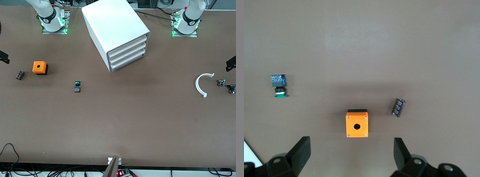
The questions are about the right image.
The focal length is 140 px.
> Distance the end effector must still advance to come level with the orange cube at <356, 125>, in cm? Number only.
31.6
